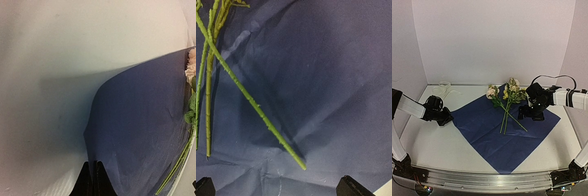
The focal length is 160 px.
Prompt: For a straight-on approach to the blue sheet near (337, 90), what lateral and vertical repositioning does the gripper need first?
Response: Right 67 mm, up 33 mm.

Prompt: For a straight-on approach to the green stems near (250, 99), what lateral and vertical repositioning does the gripper need first?
Response: Left 31 mm, up 16 mm.

Prompt: Along the approach direction, how far must the gripper still advance to reach the green stems near (250, 99)?
Response: Approximately 106 mm.

Prompt: How far should I advance the hand so its fingertips are level with the blue sheet near (337, 90)?
Response: Approximately 94 mm.

